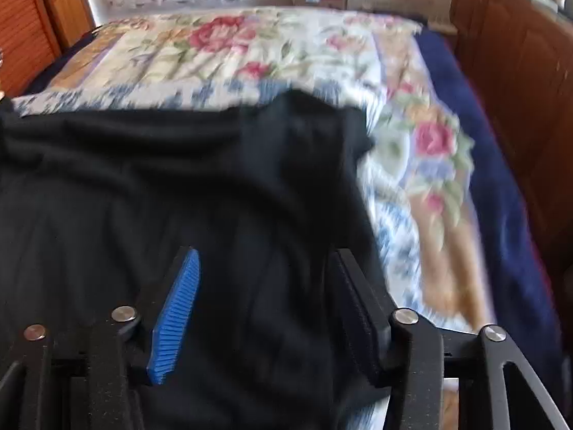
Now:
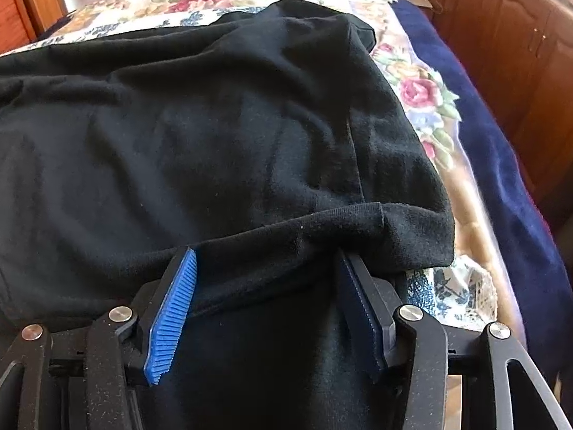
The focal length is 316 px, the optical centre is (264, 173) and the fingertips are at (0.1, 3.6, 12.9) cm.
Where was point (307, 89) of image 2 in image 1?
[300, 213]
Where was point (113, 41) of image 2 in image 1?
[124, 122]
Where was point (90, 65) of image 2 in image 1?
[101, 143]
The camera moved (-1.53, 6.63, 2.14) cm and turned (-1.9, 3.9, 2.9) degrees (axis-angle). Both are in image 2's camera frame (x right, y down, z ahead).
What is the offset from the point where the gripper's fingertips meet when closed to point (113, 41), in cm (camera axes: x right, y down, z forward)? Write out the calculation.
Match in image 1: (124, 122)
Lens distortion: too large to triangulate
Estimated depth ≈ 21.8 cm
Right of the camera ≈ -12.2 cm
Down from the camera ≈ -10.7 cm
From the fingertips = (right, down, depth) - fingertips = (-12.2, -10.7, 21.8) - (0.1, 3.6, 12.9) = (-12.3, -14.3, 8.9) cm
Between the fingers? no
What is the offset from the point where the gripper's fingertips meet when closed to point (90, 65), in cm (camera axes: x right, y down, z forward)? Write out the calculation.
Match in image 1: (101, 143)
Lens distortion: too large to triangulate
Estimated depth ≈ 22.2 cm
Right of the camera ≈ -14.3 cm
Down from the camera ≈ -8.9 cm
From the fingertips = (right, down, depth) - fingertips = (-14.3, -8.9, 22.2) - (0.1, 3.6, 12.9) = (-14.4, -12.5, 9.3) cm
Between the fingers? no
